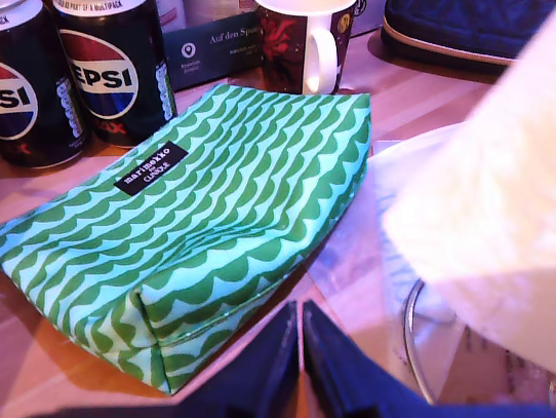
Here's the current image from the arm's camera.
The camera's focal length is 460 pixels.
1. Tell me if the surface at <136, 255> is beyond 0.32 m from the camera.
No.
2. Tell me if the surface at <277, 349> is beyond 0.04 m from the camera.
Yes.
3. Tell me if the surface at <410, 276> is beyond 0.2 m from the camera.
Yes.
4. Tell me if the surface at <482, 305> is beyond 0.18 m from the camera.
No.
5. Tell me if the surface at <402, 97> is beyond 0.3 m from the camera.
Yes.
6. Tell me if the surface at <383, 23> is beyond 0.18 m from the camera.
Yes.
